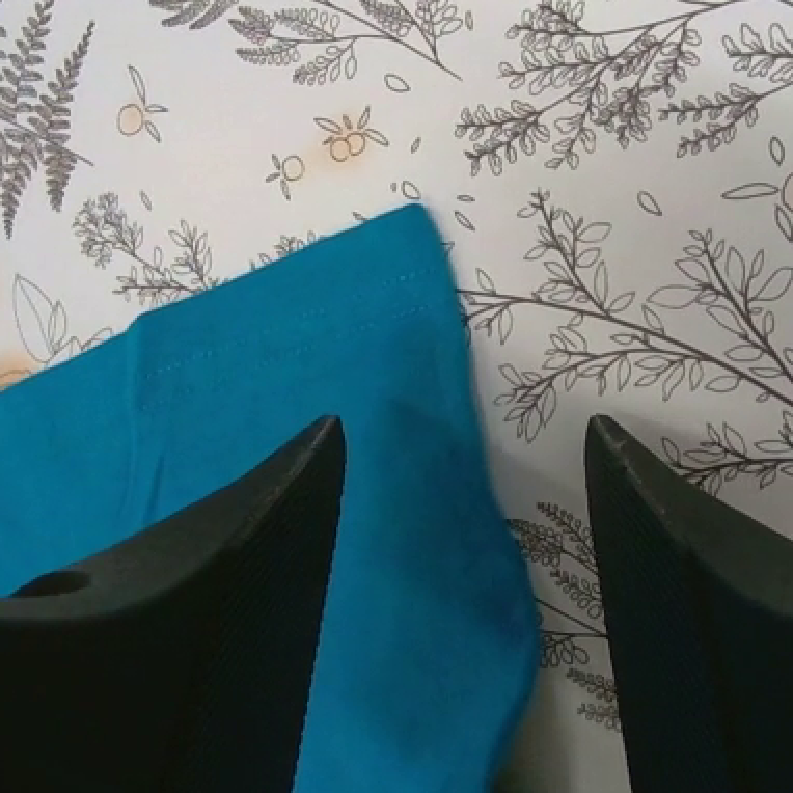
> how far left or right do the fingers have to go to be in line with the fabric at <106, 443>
9 centimeters to the left.
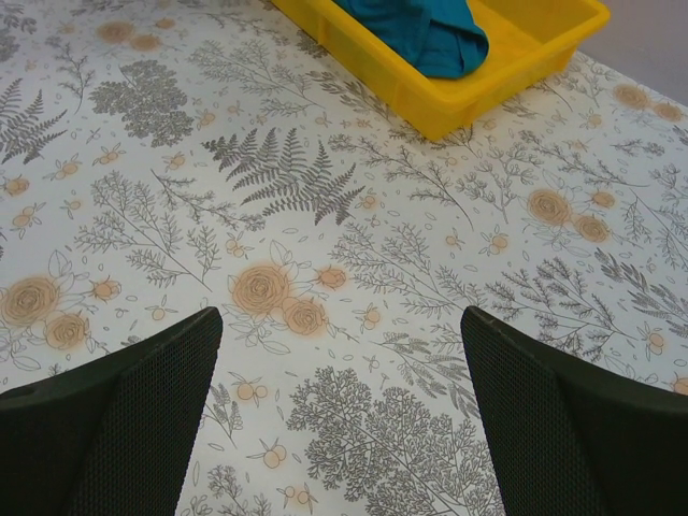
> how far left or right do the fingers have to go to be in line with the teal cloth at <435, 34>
10 centimeters to the right.
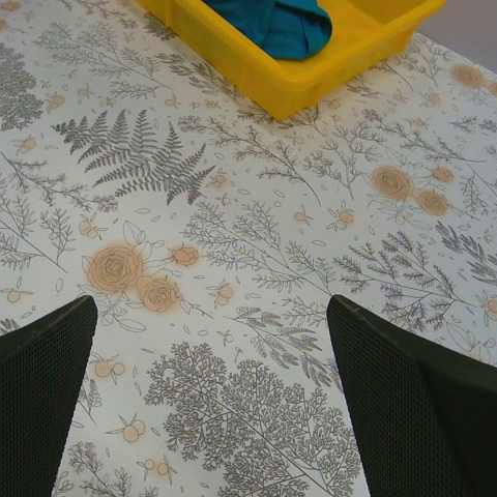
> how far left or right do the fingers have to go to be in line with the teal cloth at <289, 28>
8 centimeters to the right.
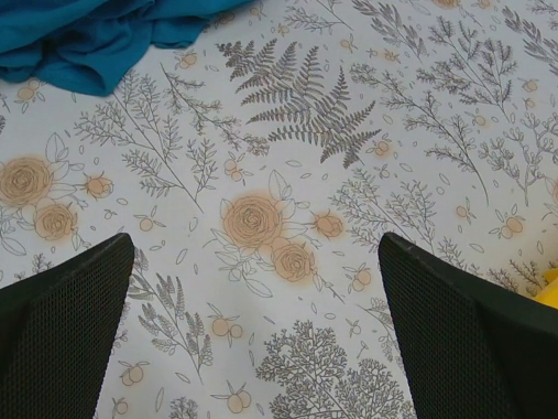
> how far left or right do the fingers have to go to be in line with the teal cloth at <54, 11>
15 centimeters to the left.
